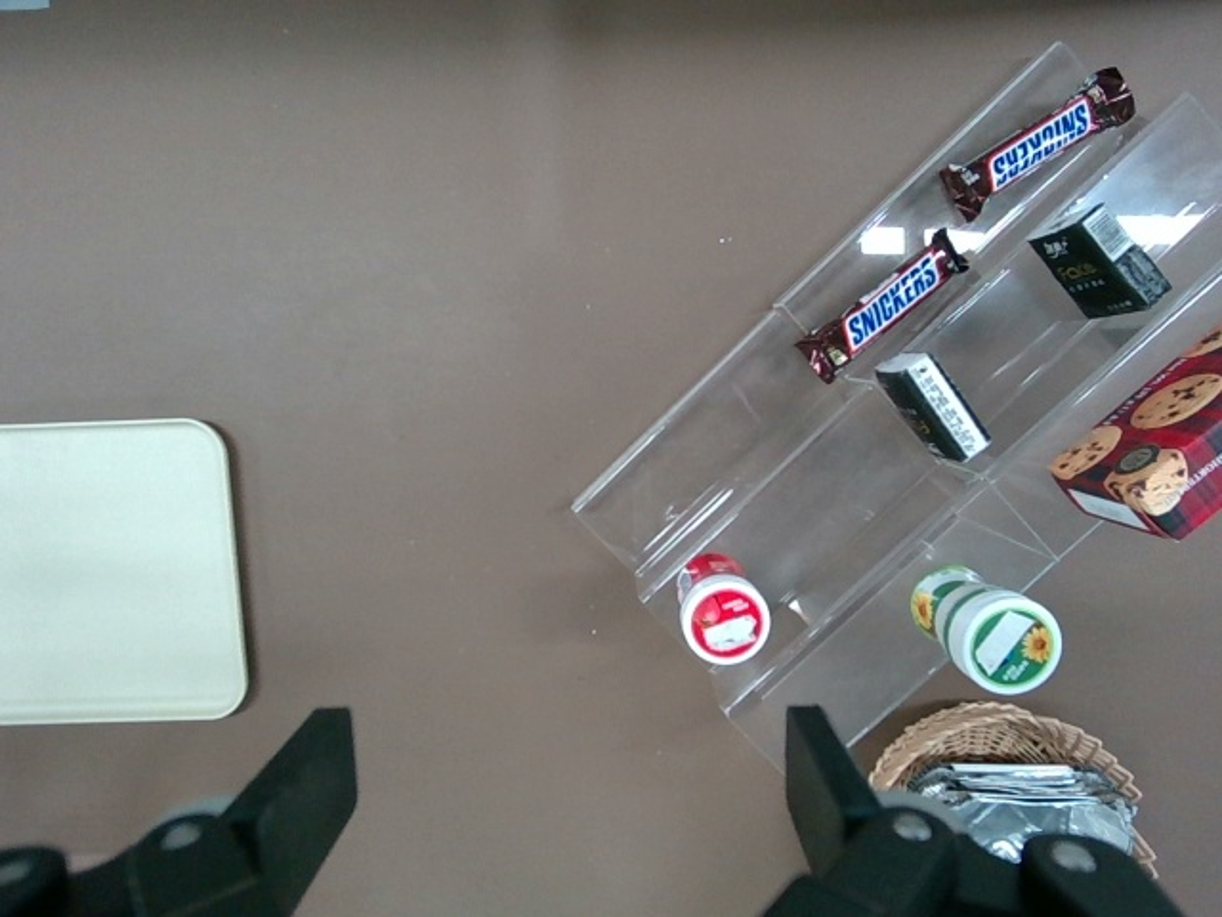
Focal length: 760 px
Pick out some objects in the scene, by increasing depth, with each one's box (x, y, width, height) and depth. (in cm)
white green bottle: [911, 565, 153, 130], 38.0 cm
white red bottle: [678, 554, 93, 111], 42.7 cm
small black box: [876, 353, 113, 109], 45.5 cm
brown chocolate bar: [796, 229, 172, 153], 53.0 cm
clear plastic tray: [573, 46, 649, 716], 61.6 cm
wicker basket: [869, 703, 288, 174], 62.9 cm

